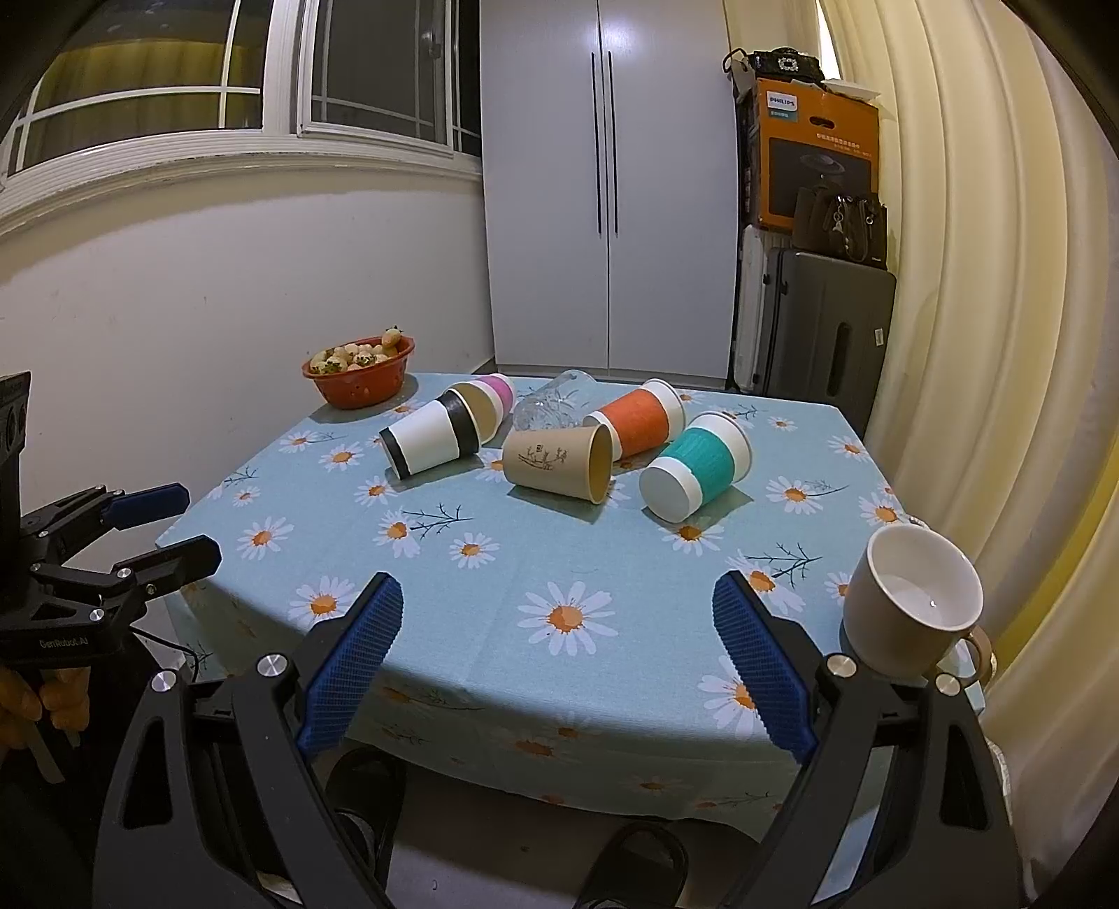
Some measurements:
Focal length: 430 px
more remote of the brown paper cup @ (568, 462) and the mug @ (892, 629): The brown paper cup
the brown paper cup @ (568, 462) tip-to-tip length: 10.0 cm
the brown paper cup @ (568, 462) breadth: 5.6 cm
